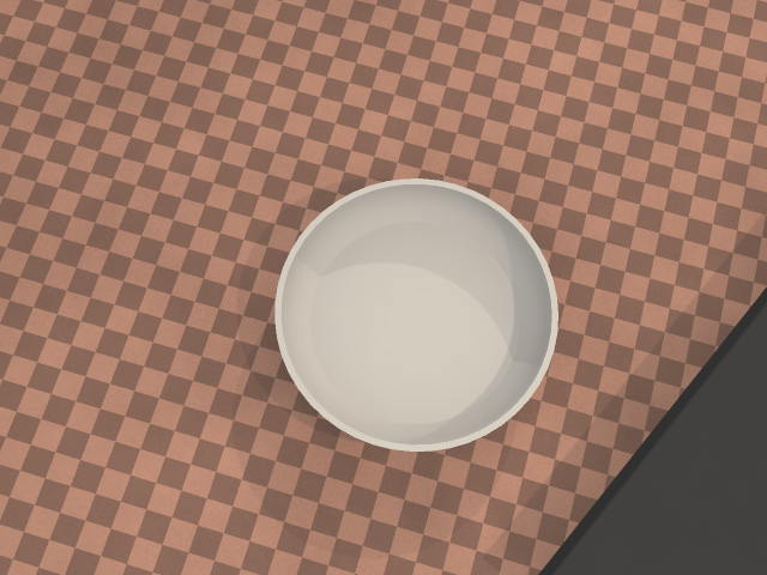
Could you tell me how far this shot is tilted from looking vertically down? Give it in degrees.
about 17°

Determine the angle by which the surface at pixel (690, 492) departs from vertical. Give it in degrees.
about 90°

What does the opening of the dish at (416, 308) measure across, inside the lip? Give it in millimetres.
about 81 mm

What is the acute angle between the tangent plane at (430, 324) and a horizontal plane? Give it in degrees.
about 0°

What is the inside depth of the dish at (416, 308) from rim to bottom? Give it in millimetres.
about 13 mm

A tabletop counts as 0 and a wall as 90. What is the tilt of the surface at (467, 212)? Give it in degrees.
about 55°

